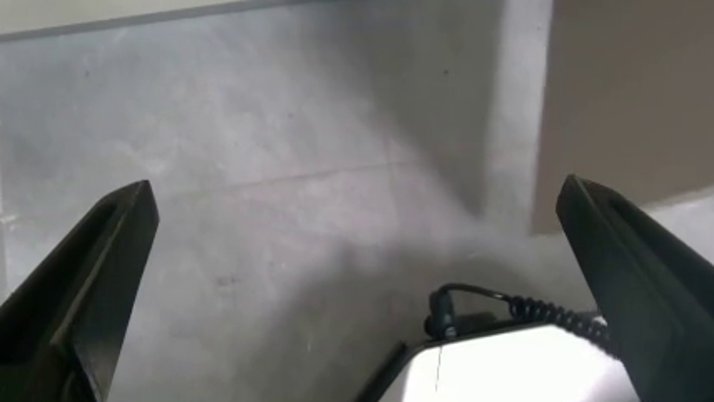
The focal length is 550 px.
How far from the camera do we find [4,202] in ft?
2.369

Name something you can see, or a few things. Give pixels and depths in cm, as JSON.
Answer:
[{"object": "floor", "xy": [287, 112], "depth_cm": 79.5}]

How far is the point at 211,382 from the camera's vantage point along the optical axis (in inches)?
28.10

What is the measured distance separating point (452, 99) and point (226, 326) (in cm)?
46.6

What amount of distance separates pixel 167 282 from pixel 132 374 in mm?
131

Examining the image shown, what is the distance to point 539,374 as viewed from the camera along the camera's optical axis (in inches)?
20.05

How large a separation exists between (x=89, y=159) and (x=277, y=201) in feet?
0.906

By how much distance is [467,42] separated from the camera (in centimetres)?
84.6

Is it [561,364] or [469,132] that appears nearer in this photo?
[561,364]

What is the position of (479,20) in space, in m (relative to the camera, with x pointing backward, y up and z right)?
(-0.855, 0.276, 0.185)

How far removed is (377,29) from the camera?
0.833m

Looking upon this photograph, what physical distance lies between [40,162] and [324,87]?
0.421 m

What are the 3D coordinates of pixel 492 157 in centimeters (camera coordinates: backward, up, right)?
(-81.0, 6.2, 19.6)

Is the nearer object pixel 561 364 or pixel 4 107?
pixel 561 364

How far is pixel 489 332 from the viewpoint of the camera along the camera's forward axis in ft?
1.673

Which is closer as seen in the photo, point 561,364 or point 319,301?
point 561,364

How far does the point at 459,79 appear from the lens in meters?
0.833

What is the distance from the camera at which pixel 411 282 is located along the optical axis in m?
0.761
